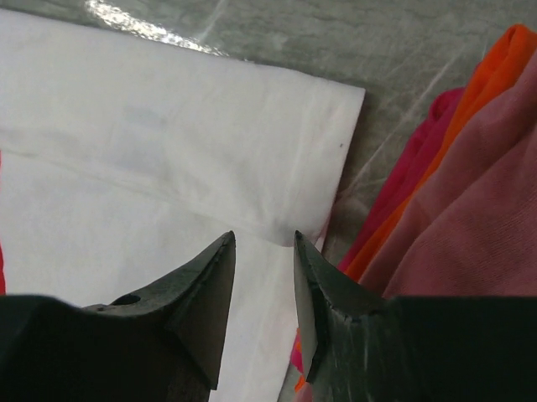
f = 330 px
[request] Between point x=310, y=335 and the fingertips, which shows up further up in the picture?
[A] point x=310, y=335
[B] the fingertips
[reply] [B] the fingertips
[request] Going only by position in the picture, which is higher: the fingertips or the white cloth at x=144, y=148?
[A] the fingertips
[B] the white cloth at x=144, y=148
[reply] [B] the white cloth at x=144, y=148
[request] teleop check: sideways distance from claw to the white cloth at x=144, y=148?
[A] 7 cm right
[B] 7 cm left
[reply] [B] 7 cm left
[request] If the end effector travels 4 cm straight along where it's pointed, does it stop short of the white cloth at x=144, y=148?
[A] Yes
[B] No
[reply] [A] Yes
